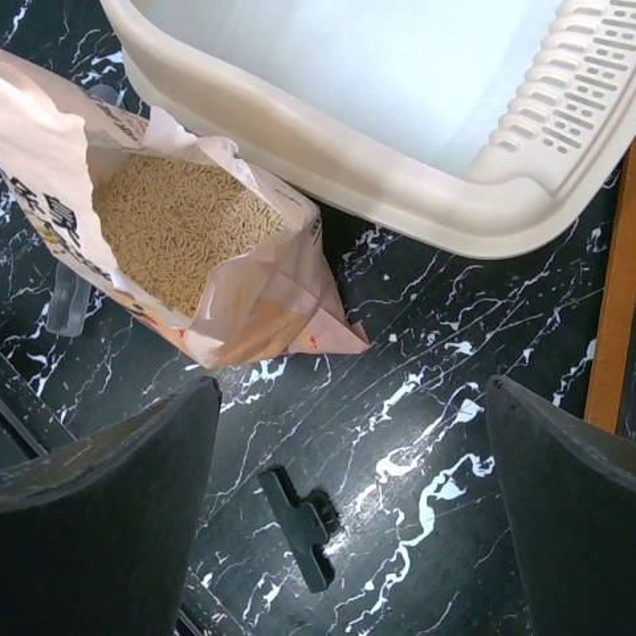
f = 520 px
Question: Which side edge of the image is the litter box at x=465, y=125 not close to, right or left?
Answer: left

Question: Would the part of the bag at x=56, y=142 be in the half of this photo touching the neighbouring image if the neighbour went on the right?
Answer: no

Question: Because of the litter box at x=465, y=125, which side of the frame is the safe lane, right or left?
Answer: left

